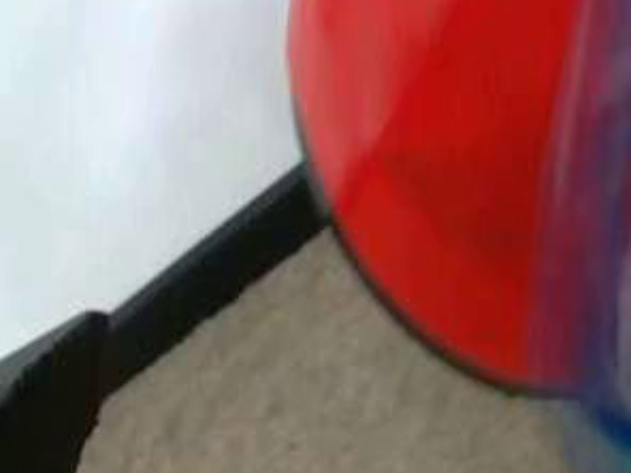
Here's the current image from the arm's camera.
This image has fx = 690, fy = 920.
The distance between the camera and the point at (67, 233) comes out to 43.7 centimeters.
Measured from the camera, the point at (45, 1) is 37.2 centimeters away.
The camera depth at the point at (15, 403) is 9.1 centimeters.
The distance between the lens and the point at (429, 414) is 42.7 centimeters.
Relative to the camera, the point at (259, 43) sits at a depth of 42.0 centimeters.
